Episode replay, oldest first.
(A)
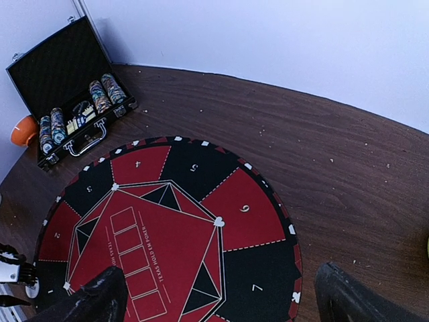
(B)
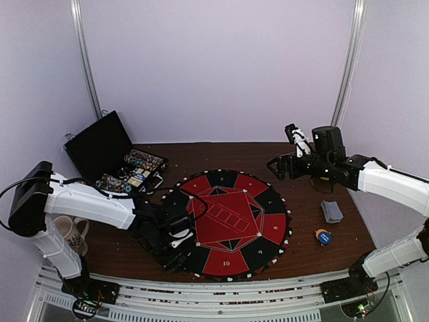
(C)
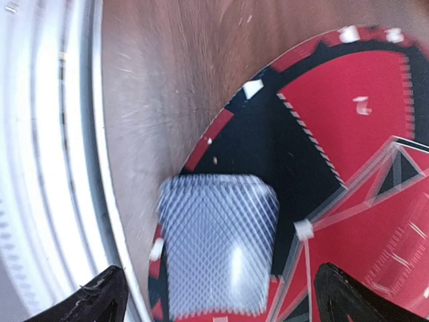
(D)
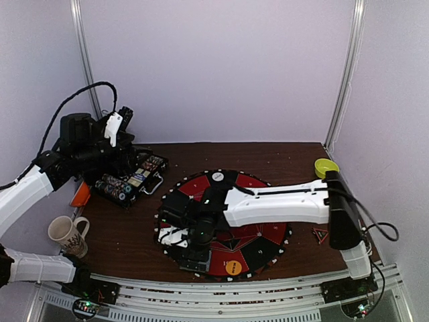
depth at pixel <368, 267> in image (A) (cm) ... 24
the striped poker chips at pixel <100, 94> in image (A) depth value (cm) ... 53
